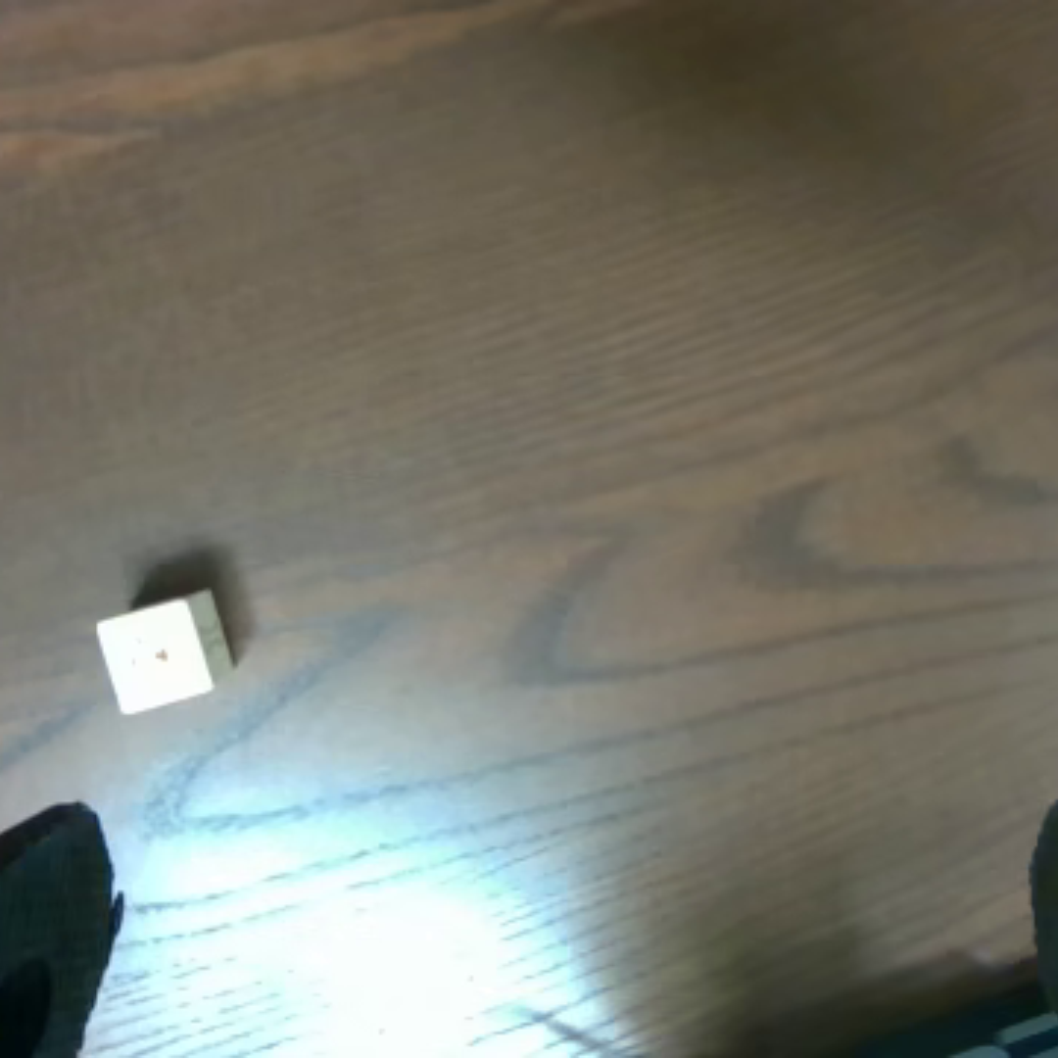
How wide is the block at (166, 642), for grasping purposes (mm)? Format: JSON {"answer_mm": 35}
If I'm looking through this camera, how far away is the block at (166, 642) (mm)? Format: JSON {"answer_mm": 300}
